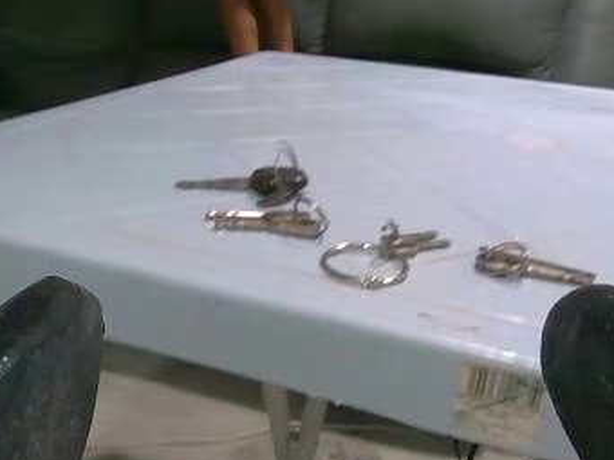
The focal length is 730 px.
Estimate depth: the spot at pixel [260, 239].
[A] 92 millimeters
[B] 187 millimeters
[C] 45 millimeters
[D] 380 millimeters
[D] 380 millimeters
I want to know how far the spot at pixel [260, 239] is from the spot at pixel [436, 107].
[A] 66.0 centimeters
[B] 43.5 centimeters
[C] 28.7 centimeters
[B] 43.5 centimeters
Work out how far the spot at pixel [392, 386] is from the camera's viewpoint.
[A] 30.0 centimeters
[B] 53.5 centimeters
[A] 30.0 centimeters
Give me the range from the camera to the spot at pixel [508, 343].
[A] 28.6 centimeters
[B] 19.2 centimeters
[A] 28.6 centimeters
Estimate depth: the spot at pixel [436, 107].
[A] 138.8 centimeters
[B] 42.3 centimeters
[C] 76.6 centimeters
[C] 76.6 centimeters
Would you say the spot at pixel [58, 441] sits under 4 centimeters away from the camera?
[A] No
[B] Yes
[A] No
